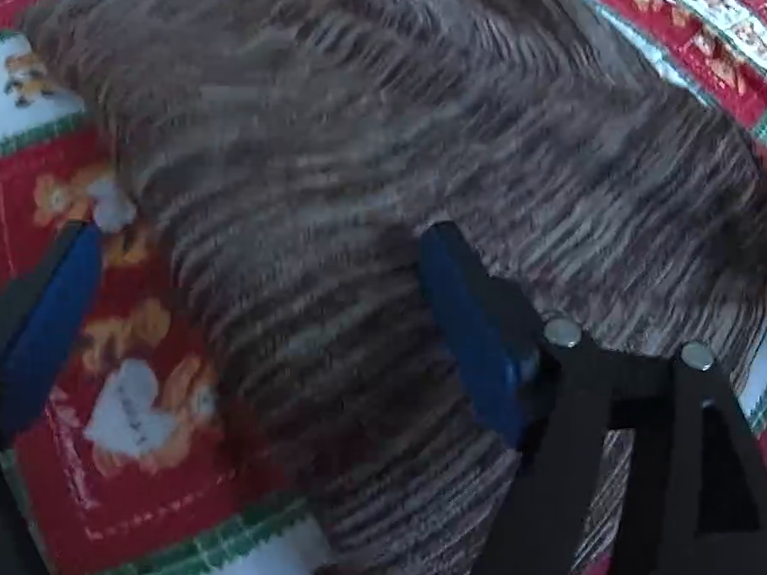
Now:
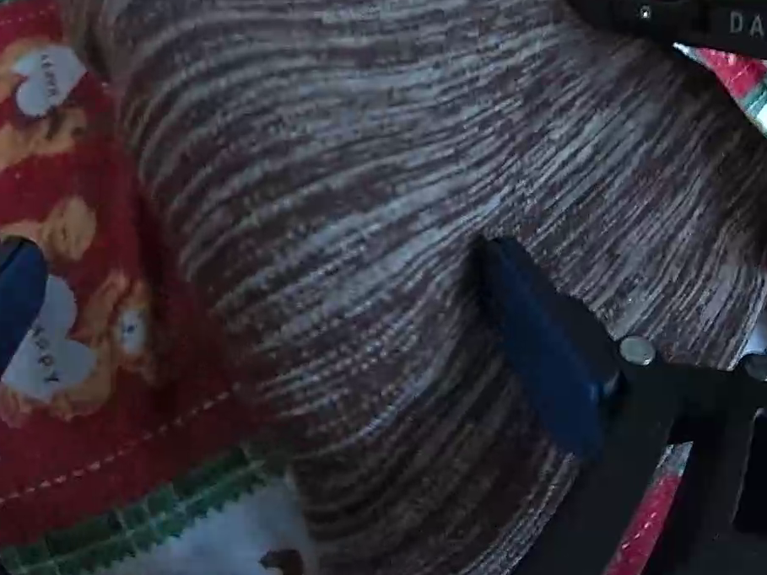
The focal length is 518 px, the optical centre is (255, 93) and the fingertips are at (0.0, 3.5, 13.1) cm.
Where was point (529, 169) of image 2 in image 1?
[516, 250]
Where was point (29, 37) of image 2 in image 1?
[97, 162]
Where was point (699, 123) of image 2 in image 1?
[702, 186]
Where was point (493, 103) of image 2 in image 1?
[466, 203]
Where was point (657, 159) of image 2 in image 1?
[649, 231]
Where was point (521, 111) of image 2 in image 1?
[502, 200]
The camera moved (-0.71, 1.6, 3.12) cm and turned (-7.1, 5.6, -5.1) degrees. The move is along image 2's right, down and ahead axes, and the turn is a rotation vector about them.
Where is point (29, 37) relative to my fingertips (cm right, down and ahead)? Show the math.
Match in image 1: (97, 162)
Lens distortion: too large to triangulate
Depth by eye ≈ 16.3 cm
Right of the camera ≈ -7.7 cm
Down from the camera ≈ -1.9 cm
From the fingertips = (right, down, depth) − fingertips = (-7.7, -1.9, 16.3) − (0.0, 3.5, 13.1) = (-7.7, -5.4, 3.2) cm
Would the fingertips close on that exact spot? no
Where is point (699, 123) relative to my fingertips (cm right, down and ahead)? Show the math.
Match in image 1: (702, 186)
Lens distortion: too large to triangulate
Depth by eye ≈ 13.3 cm
Right of the camera ≈ 15.8 cm
Down from the camera ≈ 1.1 cm
From the fingertips = (right, down, depth) − fingertips = (15.8, 1.1, 13.3) − (0.0, 3.5, 13.1) = (15.8, -2.4, 0.2) cm
Would the fingertips close on that exact spot? no
